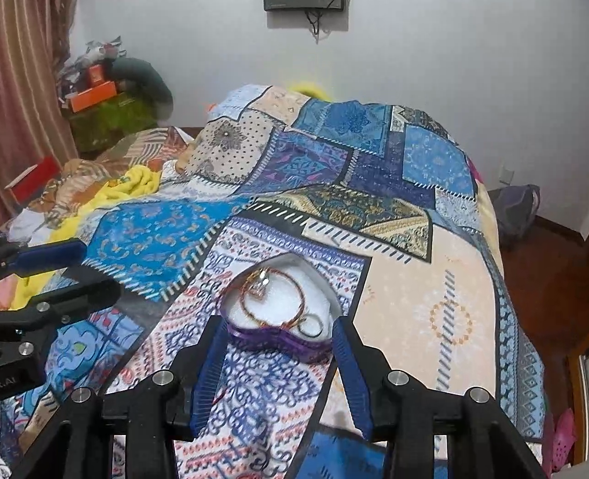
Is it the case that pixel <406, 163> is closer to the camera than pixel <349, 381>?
no
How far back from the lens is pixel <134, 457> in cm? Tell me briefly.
4.2 cm.
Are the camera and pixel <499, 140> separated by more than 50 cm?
yes
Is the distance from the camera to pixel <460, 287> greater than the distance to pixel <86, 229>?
no
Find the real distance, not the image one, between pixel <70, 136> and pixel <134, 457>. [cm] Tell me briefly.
Looks like 206.7 cm.
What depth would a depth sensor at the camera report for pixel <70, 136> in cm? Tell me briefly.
133.9 cm from the camera.
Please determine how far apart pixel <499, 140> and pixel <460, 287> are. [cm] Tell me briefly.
I'd say 143.7 cm.
